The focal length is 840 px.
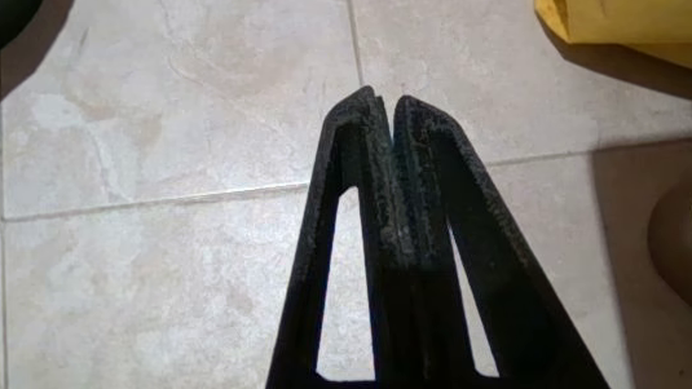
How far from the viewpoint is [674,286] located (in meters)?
0.66

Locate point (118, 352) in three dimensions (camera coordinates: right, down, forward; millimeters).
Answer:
(-177, 122, 653)

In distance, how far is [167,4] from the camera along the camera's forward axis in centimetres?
71.3

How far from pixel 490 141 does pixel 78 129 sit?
0.34m

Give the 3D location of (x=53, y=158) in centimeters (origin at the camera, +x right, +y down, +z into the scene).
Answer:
(-24.1, -3.0, 68.4)

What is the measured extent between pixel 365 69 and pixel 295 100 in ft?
0.21

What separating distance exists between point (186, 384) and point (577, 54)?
1.374 feet

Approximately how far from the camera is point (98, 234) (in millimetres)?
671

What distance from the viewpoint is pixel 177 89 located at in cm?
69.8

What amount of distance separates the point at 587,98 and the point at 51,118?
1.473 ft

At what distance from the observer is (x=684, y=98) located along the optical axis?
703mm

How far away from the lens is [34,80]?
0.70m

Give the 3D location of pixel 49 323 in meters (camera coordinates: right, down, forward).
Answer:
(-0.233, 0.101, 0.656)

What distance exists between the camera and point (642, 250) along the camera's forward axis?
0.68 metres

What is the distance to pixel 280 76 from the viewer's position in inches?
27.62

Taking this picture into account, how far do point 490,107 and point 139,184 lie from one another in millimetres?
297

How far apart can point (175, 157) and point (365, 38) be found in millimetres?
189

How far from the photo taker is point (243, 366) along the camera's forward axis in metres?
0.65
